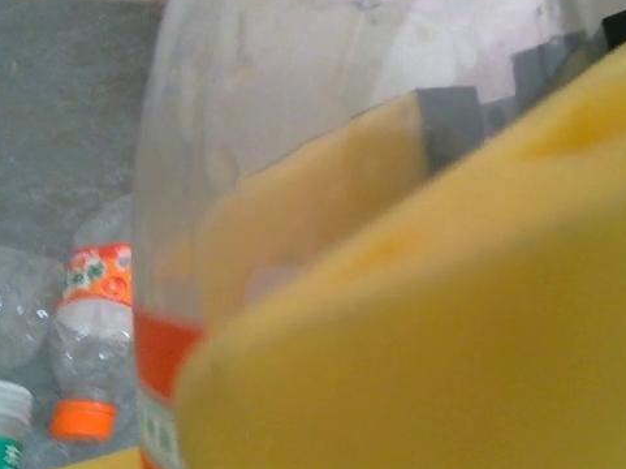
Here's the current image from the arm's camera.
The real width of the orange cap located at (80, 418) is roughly 2 centimeters.
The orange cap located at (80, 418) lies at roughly 27 centimeters from the camera.
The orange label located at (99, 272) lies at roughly 30 centimeters from the camera.
